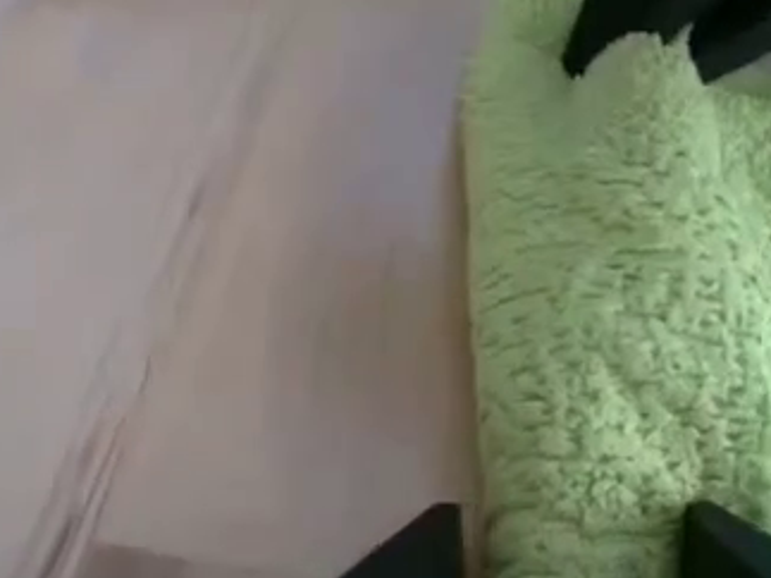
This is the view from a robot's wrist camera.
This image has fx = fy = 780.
**from the fingertips, is the loose roll seen at x=602, y=404 under 5 centimetres away
True or false?**
true

